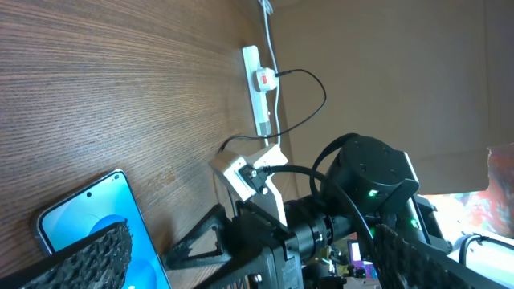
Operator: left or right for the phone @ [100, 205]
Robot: The phone @ [100, 205]? left.
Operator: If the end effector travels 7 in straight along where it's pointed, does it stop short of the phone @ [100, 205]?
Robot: Nope.
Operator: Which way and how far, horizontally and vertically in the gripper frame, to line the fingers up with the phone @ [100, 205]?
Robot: It's 4.4 in to the left and 1.9 in down.
